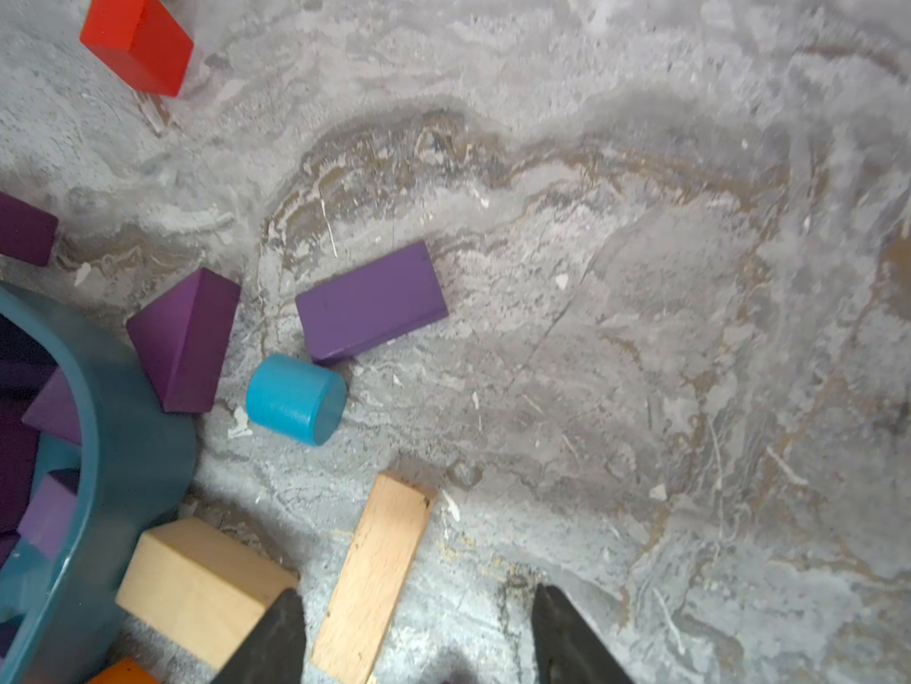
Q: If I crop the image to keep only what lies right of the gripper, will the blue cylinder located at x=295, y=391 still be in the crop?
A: no
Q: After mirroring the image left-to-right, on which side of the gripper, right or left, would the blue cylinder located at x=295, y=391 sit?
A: right
